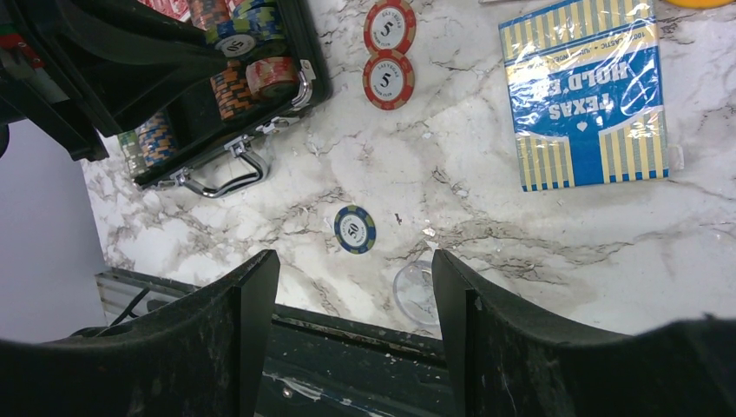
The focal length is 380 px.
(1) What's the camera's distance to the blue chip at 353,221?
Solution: Roughly 30.3 cm.
